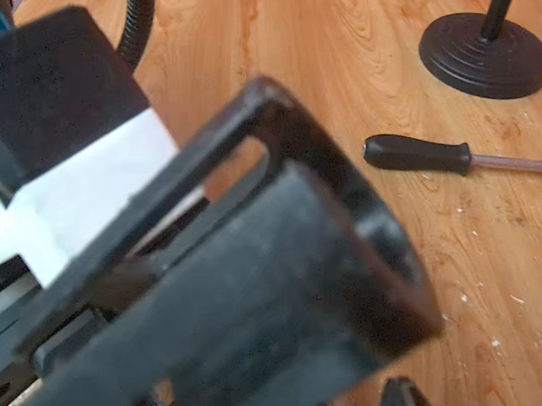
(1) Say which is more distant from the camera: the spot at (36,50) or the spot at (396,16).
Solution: The spot at (396,16)
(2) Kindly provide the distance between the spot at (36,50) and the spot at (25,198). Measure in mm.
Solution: 28 mm
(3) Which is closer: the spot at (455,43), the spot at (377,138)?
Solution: The spot at (377,138)
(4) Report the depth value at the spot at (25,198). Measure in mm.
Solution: 84 mm
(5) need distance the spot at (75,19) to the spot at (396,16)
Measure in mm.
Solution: 459 mm
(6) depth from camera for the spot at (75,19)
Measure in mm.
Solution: 94 mm
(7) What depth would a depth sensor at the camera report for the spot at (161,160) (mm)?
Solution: 96 mm
